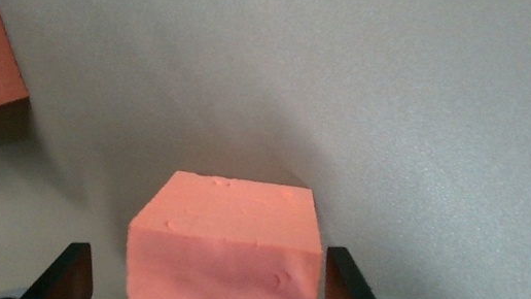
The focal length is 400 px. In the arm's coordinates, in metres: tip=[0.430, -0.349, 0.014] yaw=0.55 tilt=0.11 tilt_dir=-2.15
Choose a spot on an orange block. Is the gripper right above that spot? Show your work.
Orange block: pixel (222, 266)
Where the gripper would land: (209, 266)
Offset right in the image ≈ 0.010 m
Offset up in the image ≈ 0.021 m
Image right, in the arm's axes = (cos(yaw), sin(yaw)) = (cos(0.55), sin(0.55)) = (0.853, 0.523)
Image up, in the arm's axes = (-sin(yaw), cos(yaw)) = (-0.523, 0.853)
Move = offset right × image right + offset up × image up = 0.010 × (0.853, 0.523) + 0.021 × (-0.523, 0.853) = (-0.002, 0.023) m
Target = tip + move = (0.430, -0.349) + (-0.002, 0.023) = (0.428, -0.326) m
Length of the move = √((-0.002)² + 0.023²) = 0.023 m
Lined up (within 0.02 m)? 0.023 ≥ 0.02, so no
